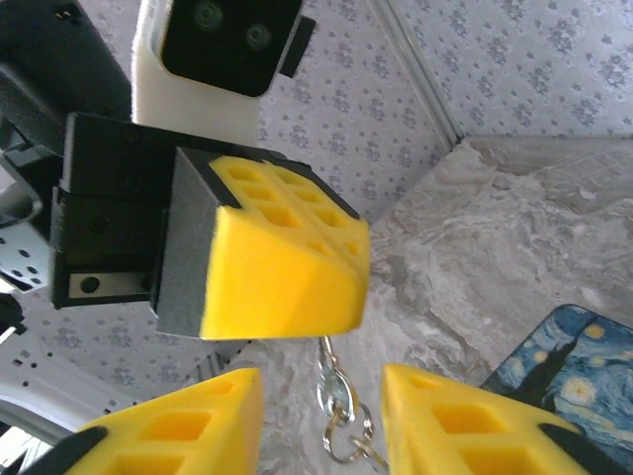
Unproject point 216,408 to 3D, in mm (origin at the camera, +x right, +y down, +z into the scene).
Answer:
(-19, 32, 71)

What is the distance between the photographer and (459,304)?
52.5 centimetres

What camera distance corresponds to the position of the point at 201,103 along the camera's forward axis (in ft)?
0.450

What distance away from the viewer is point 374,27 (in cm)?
78.1

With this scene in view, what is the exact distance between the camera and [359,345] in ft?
1.902

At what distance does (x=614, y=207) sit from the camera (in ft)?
1.608

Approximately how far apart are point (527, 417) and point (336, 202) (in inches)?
3.05

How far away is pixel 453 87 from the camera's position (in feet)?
2.645

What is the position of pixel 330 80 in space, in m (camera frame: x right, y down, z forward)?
(0.026, -0.317, 0.776)

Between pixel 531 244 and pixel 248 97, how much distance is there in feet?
1.643

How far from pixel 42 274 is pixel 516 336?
458mm

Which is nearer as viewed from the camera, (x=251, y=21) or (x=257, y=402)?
(x=257, y=402)

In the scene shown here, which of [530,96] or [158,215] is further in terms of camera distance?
[530,96]

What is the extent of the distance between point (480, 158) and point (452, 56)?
206 millimetres

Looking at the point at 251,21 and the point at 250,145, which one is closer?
the point at 251,21

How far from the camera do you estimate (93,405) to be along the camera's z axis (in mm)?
420

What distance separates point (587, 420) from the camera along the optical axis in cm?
28.0
